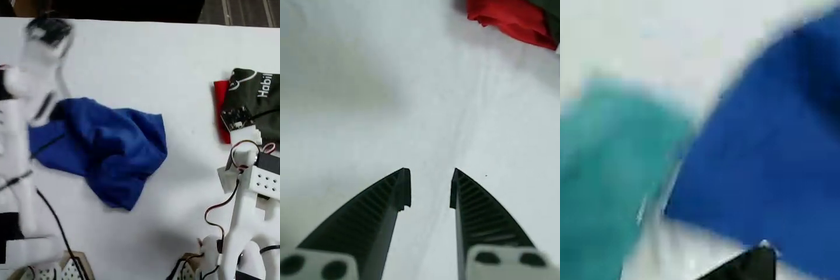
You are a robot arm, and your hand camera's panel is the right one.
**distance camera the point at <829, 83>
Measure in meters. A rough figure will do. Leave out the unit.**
0.27

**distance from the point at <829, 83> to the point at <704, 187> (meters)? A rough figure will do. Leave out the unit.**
0.08

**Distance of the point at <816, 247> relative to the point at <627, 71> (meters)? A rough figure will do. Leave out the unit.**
0.13

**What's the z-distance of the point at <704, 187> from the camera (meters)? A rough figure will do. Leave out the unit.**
0.29

